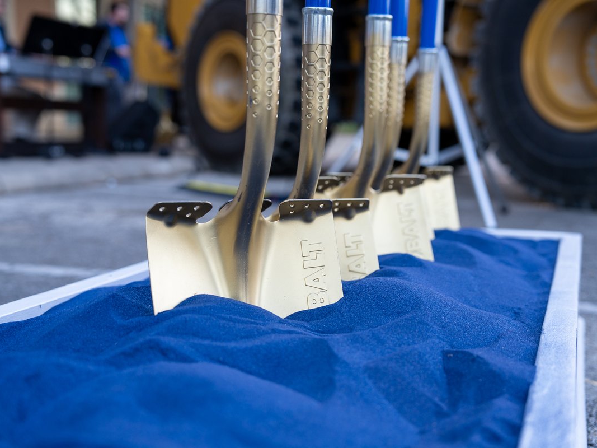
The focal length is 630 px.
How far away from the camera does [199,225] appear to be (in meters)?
1.00

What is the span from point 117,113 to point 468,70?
374cm

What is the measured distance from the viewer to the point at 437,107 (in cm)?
292

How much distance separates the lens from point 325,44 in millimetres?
1054

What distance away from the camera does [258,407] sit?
671 millimetres

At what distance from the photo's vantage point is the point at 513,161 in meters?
3.11

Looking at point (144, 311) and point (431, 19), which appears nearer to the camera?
point (144, 311)

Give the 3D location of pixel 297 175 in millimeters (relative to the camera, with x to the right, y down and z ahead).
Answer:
(-1, -88, 1148)

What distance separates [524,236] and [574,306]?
30.2 inches

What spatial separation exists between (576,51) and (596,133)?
425 millimetres

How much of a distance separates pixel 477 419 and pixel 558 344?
0.25 metres

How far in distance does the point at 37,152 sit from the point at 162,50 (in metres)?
1.38

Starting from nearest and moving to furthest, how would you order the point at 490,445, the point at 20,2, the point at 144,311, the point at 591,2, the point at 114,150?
the point at 490,445, the point at 144,311, the point at 591,2, the point at 114,150, the point at 20,2

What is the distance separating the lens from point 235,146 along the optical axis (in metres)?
4.18

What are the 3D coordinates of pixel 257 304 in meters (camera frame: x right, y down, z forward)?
(-0.07, 0.13, 1.02)

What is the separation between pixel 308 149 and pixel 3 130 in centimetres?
454

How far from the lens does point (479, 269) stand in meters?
1.32

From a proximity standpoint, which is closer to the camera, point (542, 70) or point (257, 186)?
point (257, 186)

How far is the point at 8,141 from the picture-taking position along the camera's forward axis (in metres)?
5.68

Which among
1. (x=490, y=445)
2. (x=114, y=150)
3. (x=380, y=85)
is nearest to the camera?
(x=490, y=445)

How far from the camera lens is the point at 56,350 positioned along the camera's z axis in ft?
2.69

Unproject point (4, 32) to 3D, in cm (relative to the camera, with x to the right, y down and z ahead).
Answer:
(-255, -166, 551)
